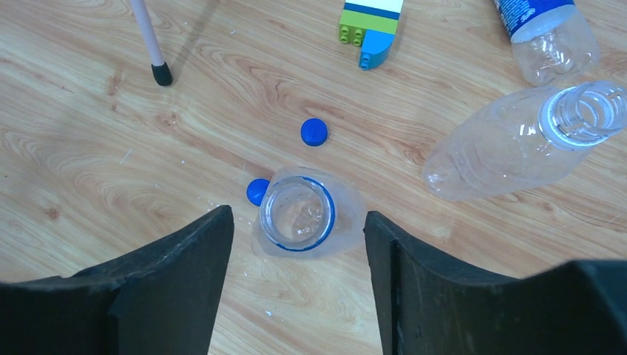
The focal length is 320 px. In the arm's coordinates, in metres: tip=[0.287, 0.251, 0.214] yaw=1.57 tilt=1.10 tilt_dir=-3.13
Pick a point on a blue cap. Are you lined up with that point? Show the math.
Blue cap: pixel (314, 132)
Spot straight below the gripper: (315, 233)
Gap right in the image ~ 0.001 m
Gap up in the image ~ 0.109 m
Image right, in the arm's axes = (cos(yaw), sin(yaw)) = (cos(1.57), sin(1.57)) = (0.001, 1.000)
Image up, in the arm's axes = (-sin(yaw), cos(yaw)) = (-1.000, 0.001)
Move = gap right * image right + gap up * image up = 0.001 * (0.001, 1.000) + 0.109 * (-1.000, 0.001) = (-0.109, 0.001) m
Goal = tip + move = (0.287, 0.251) + (-0.109, 0.001) = (0.178, 0.252) m
Length of the move = sqrt((-0.109)**2 + 0.001**2) = 0.109 m
Lined up (within 0.02 m)? 0.109 >= 0.02, so no
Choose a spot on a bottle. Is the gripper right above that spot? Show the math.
Bottle: pixel (529, 136)
Spot straight below the gripper: (315, 233)
Gap right in the image ~ 0.129 m
Gap up in the image ~ 0.044 m
Image right, in the arm's axes = (cos(yaw), sin(yaw)) = (cos(1.57), sin(1.57)) = (0.001, 1.000)
Image up, in the arm's axes = (-sin(yaw), cos(yaw)) = (-1.000, 0.001)
Move = gap right * image right + gap up * image up = 0.129 * (0.001, 1.000) + 0.044 * (-1.000, 0.001) = (-0.044, 0.129) m
Goal = tip + move = (0.287, 0.251) + (-0.044, 0.129) = (0.243, 0.380) m
Length of the move = sqrt((-0.044)**2 + 0.129**2) = 0.136 m
Lined up (within 0.02 m)? 0.136 >= 0.02, so no
